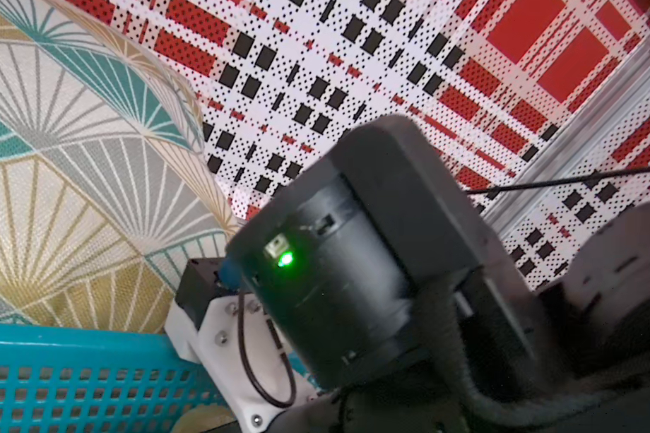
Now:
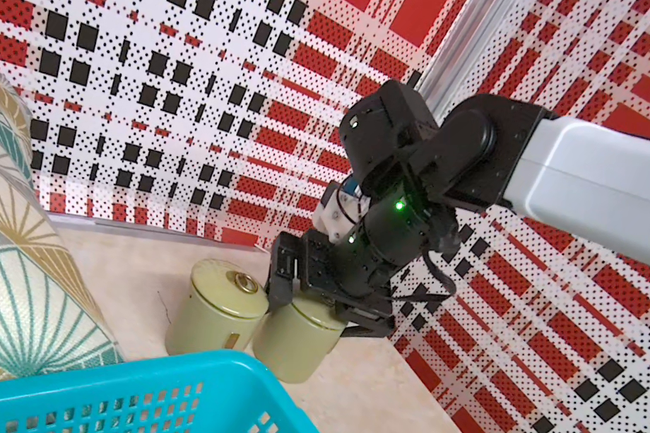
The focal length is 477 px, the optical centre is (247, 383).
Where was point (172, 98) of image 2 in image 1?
[322, 119]
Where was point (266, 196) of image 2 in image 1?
hidden
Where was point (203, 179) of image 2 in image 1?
hidden
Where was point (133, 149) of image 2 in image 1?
[278, 159]
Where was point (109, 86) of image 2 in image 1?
[272, 102]
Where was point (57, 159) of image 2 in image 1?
[212, 159]
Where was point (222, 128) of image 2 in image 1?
hidden
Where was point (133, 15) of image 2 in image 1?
[309, 44]
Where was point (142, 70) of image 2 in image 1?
[303, 92]
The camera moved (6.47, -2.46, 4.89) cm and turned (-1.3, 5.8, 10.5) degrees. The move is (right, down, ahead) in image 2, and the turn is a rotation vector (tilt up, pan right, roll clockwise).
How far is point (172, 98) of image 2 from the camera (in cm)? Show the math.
Same point in image 1: (322, 119)
Lens distortion: small, but non-square pixels can throw off triangulation
Depth by eye: about 56.8 cm
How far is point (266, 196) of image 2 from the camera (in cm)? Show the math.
Same point in image 1: hidden, so can't triangulate
Depth by eye: about 73.1 cm
